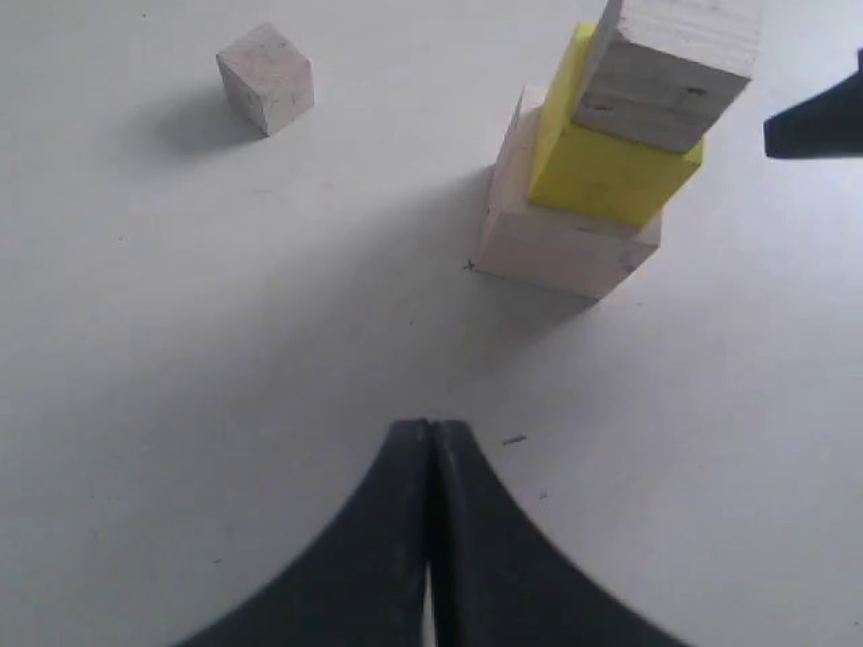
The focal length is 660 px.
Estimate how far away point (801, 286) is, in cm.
42.3
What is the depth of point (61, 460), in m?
0.340
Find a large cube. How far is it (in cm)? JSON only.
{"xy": [549, 248], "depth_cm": 35.3}
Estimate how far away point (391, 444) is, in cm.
10.5
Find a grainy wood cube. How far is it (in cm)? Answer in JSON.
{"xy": [264, 70], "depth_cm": 38.5}
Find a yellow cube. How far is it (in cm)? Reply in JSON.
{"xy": [595, 174], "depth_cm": 29.8}
